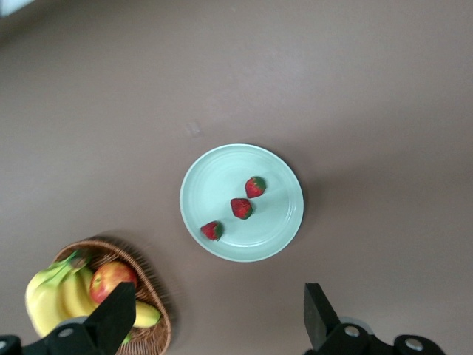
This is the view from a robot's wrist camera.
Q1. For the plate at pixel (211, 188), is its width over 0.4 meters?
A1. no

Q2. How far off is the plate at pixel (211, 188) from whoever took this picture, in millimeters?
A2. 480 millimeters

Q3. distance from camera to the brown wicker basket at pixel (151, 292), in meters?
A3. 0.513 meters

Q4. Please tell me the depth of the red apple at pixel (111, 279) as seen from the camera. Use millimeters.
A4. 481 millimeters

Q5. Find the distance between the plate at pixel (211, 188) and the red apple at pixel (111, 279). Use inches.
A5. 9.0 inches

